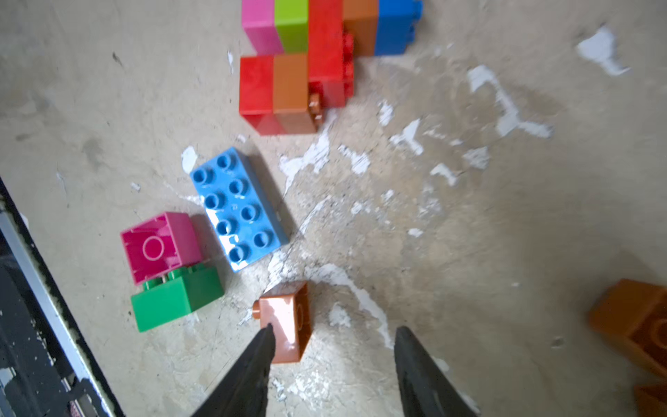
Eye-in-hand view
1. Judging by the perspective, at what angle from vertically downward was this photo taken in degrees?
6 deg.
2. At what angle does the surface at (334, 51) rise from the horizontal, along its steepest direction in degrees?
1 deg.
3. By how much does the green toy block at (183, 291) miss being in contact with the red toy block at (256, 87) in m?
0.08m.
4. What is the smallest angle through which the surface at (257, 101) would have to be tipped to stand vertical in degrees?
90 deg.
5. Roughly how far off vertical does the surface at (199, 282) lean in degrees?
2 deg.
